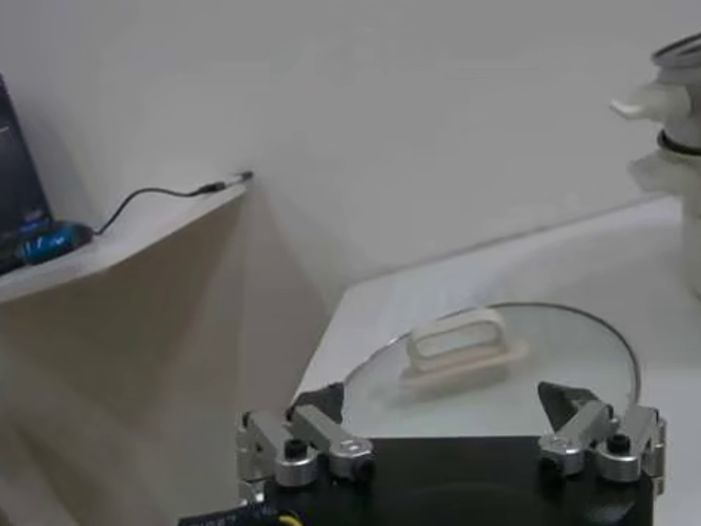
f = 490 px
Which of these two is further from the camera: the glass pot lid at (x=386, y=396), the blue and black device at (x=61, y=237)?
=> The blue and black device
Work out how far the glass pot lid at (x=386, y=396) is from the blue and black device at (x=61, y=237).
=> 40.8 cm
